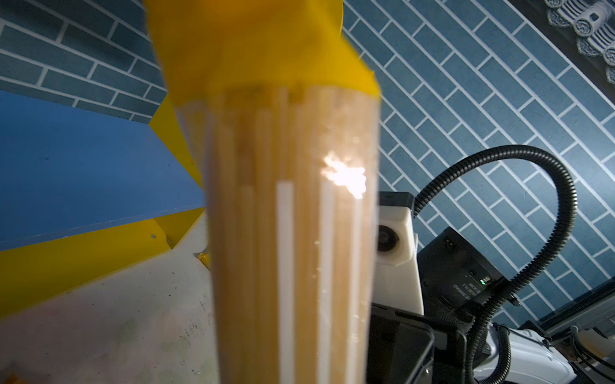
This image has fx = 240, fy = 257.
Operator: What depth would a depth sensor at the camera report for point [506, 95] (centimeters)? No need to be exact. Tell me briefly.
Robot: Maybe 58 centimetres.
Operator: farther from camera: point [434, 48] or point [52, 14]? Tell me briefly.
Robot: The farther one is point [434, 48].
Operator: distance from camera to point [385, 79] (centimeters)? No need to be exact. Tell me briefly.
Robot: Looks like 63 centimetres.
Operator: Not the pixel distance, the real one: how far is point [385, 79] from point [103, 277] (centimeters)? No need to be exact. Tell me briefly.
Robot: Straight line: 70 centimetres.
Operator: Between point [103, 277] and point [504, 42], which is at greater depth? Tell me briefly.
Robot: The farther one is point [504, 42].
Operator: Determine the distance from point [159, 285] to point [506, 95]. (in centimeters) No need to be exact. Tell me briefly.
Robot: It comes to 81 centimetres.
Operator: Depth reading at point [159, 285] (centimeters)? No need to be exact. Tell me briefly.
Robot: Maybe 41 centimetres.
